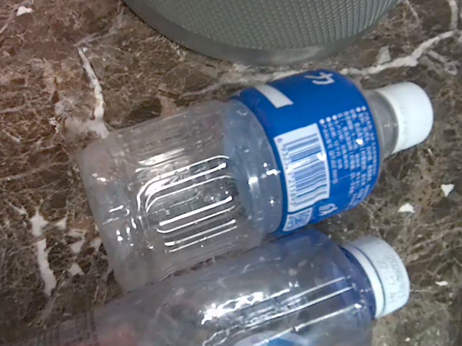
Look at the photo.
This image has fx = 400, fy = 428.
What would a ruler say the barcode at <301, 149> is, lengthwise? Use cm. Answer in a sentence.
I'd put the barcode at <301, 149> at 2.9 cm.
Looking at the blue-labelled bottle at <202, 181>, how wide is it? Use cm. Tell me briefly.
Something like 5.8 cm.
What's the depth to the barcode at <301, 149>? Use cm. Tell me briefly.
Looks like 15.7 cm.
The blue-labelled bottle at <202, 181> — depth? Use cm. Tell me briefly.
Close to 15.5 cm.
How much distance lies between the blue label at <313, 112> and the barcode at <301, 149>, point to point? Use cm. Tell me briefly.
Roughly 1.6 cm.
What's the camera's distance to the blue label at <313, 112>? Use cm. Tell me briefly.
About 16.0 cm from the camera.
